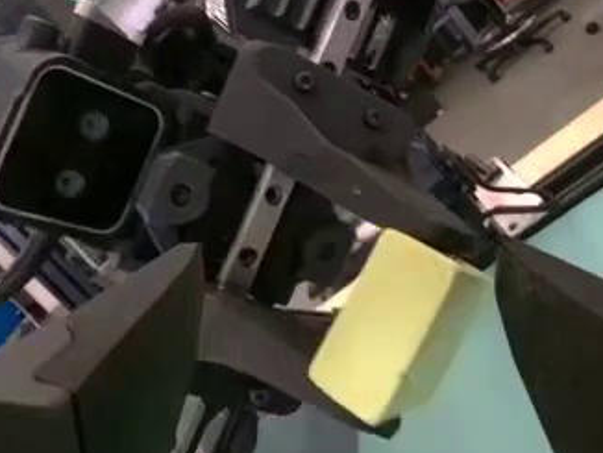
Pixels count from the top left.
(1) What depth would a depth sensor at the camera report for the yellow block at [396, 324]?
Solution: 112 mm.
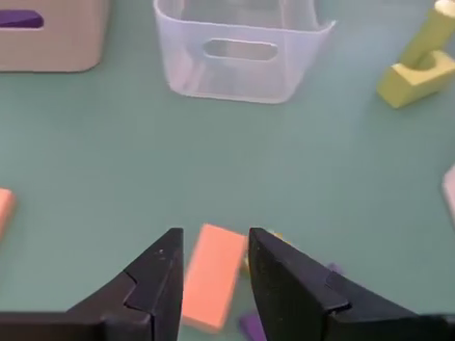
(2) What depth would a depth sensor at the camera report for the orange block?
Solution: 201 mm.
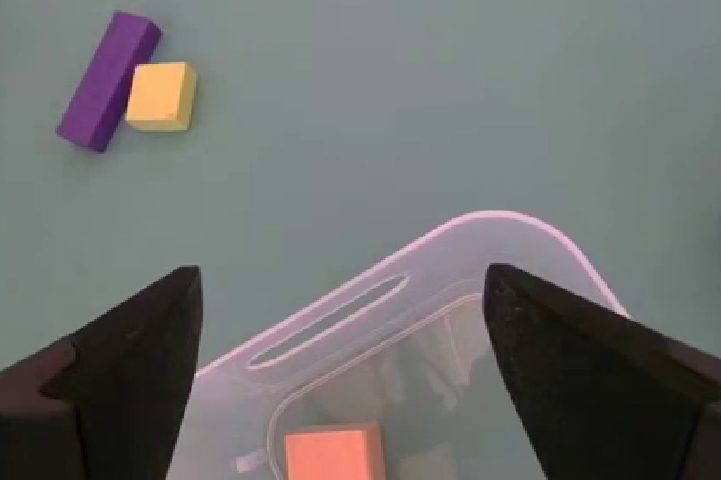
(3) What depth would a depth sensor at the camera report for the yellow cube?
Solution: 283 mm.
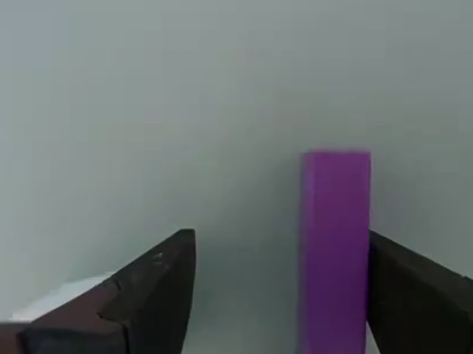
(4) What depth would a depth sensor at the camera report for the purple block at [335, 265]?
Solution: 91 mm.
